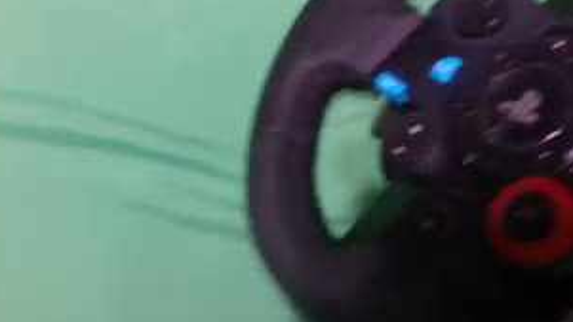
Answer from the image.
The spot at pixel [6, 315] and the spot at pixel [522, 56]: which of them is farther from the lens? spot at pixel [6, 315]
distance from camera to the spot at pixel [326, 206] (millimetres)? 535
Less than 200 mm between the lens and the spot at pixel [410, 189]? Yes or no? no
